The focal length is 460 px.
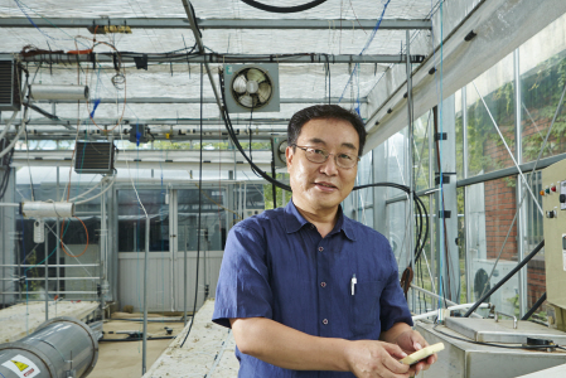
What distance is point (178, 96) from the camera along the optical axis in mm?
5127

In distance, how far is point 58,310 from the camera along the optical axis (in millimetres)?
6348

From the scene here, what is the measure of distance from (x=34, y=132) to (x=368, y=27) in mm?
4946

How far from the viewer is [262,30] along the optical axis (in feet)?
11.4

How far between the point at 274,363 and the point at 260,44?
3.17m

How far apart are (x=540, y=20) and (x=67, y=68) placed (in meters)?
3.63

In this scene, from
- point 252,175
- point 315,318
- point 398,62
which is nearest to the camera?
point 315,318

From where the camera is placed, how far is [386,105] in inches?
168

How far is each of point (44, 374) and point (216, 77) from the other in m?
2.88

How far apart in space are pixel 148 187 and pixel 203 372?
5.92 meters

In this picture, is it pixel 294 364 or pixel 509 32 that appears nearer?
pixel 294 364

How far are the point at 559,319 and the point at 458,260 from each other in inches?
81.8

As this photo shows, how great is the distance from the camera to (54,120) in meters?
5.72

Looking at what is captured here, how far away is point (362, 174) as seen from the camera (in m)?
7.70

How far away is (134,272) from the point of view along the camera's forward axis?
29.2 feet

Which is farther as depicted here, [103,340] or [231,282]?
[103,340]

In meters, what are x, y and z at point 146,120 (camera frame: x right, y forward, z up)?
(-1.78, 6.13, 0.89)

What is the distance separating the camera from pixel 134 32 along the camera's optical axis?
3.48 m

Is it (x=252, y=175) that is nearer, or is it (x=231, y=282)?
(x=231, y=282)

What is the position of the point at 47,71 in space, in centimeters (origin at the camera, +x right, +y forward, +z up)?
(-225, 451, 112)

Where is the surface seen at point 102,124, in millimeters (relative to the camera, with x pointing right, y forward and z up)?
(-2393, 6217, 853)

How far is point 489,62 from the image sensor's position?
7.71 feet

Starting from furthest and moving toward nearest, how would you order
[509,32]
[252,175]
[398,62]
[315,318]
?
1. [252,175]
2. [398,62]
3. [509,32]
4. [315,318]
